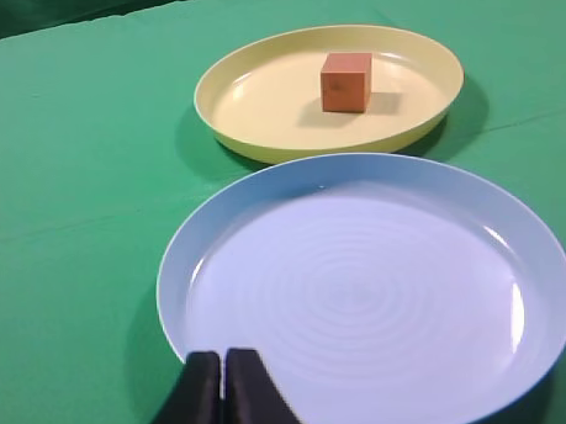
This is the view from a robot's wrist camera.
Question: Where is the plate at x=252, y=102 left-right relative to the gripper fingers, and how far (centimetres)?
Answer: That's 2.7 centimetres to the right.

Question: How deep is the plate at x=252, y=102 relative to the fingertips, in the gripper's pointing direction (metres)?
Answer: Approx. 0.397 metres.

